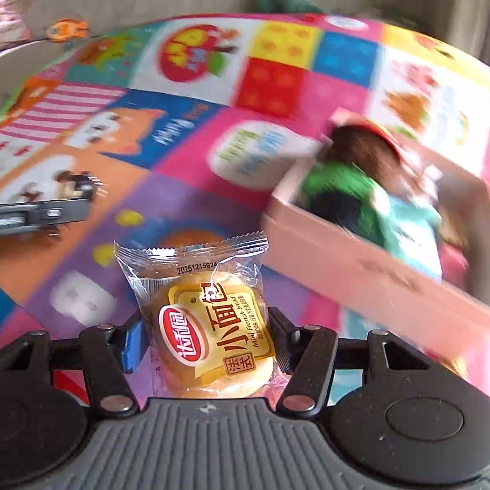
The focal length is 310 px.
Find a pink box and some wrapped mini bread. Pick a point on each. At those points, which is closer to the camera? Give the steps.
Pink box: pixel (386, 270), depth ≈ 17.8 cm
Wrapped mini bread: pixel (213, 332), depth ≈ 11.2 cm
Compare the depths: 11.2 < 17.8
Closer: wrapped mini bread
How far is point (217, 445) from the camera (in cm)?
4.5
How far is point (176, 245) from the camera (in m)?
0.27
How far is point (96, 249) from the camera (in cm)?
26.1
